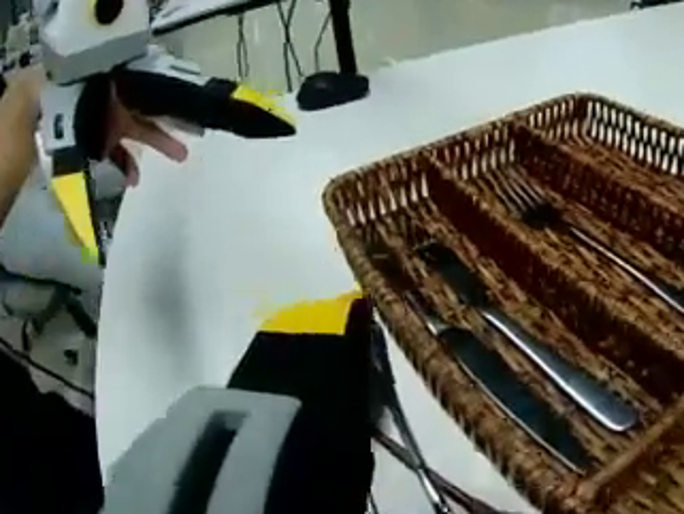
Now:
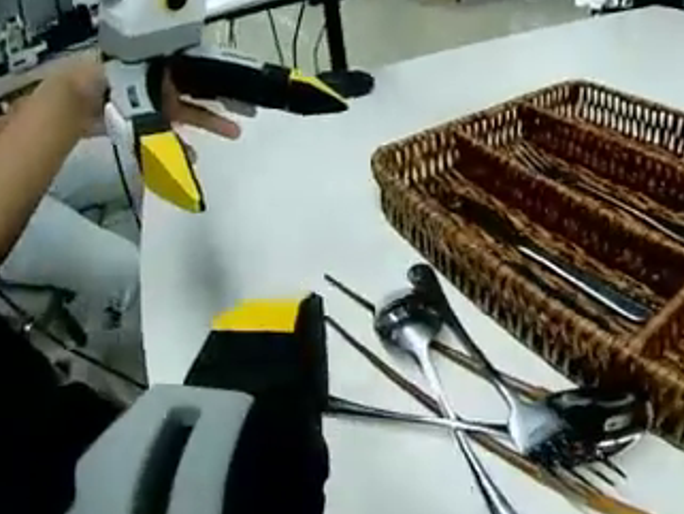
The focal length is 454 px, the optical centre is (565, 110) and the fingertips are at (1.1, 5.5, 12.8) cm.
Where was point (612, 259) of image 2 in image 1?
[594, 340]
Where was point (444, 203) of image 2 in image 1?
[409, 244]
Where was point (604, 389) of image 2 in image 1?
out of view
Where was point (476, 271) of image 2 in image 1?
[411, 355]
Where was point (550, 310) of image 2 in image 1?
[484, 428]
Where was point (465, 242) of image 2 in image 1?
[399, 315]
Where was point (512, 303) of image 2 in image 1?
[447, 403]
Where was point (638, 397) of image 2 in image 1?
out of view
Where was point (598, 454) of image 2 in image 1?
out of view
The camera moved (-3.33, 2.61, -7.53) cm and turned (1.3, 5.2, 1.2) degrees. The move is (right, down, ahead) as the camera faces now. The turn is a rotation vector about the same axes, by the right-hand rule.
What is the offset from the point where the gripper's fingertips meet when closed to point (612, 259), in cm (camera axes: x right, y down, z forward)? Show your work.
Same point in image 1: (594, 340)
Lens distortion: too large to triangulate
Depth ≈ 28.8 cm
Right of the camera ≈ 3.1 cm
Down from the camera ≈ 9.9 cm
Offset = (right, down, depth) - fingertips = (3.1, 9.9, 28.8) - (1.1, 5.5, 12.8) = (2.0, 4.4, 16.0) cm
If I closed now, would that point be between the fingertips? no
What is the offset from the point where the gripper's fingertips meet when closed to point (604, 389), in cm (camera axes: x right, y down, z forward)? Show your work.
Same point in image 1: out of view, so can't triangulate
Depth ≈ 18.8 cm
Right of the camera ≈ 1.9 cm
Down from the camera ≈ 13.5 cm
Offset = (right, down, depth) - fingertips = (1.9, 13.5, 18.8) - (1.1, 5.5, 12.8) = (0.8, 8.0, 6.0) cm
If I closed now, would that point be between the fingertips? no
